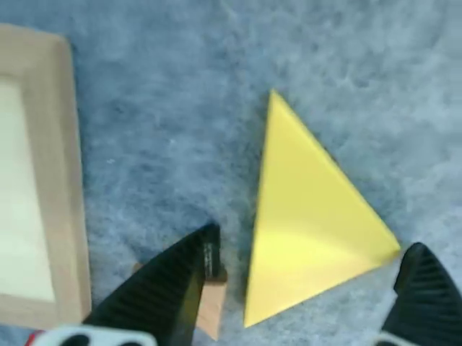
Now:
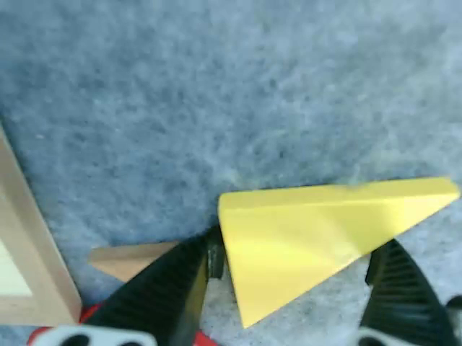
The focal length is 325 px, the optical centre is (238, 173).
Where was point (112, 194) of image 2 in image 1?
[156, 219]
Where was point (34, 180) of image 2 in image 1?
[89, 197]
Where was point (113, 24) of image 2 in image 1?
[205, 87]
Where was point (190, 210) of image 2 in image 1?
[221, 242]
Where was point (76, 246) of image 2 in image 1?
[105, 259]
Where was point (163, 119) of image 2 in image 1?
[222, 164]
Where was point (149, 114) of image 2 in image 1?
[211, 159]
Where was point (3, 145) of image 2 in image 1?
[76, 165]
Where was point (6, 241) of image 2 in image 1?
[49, 249]
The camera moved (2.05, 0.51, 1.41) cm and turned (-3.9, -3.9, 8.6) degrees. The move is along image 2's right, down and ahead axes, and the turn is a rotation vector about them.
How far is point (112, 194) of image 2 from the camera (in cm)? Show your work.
Match in image 1: (156, 219)
Lens distortion: small
Without the rotation = (156, 219) rotated by (3.9, 3.9, -8.6) degrees = (186, 206)
Shift in x = 186 − 112 = 74 px
Pixels from centre = 186 − 238 = -52 px
Depth = (focal length × move right − pixels from centre × move ahead) ÷ shift = (325 × 2.05 − (-52) × 1.41) ÷ 74 = (666.25 − (-73.32)) ÷ 74 = 739.57 ÷ 74 = 10.0 cm
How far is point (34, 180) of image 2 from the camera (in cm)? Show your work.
Match in image 1: (89, 197)
Lens distortion: small
Without the rotation = (89, 197) rotated by (3.9, 3.9, -8.6) degrees = (119, 194)
Shift in x = 119 − 34 = 85 px
Pixels from centre = 119 − 238 = -119 px
Depth = (focal length × move right − pixels from centre × move ahead) ÷ shift = (325 × 2.05 − (-119) × 1.41) ÷ 85 = (666.25 − (-167.79)) ÷ 85 = 834.04 ÷ 85 = 9.8 cm
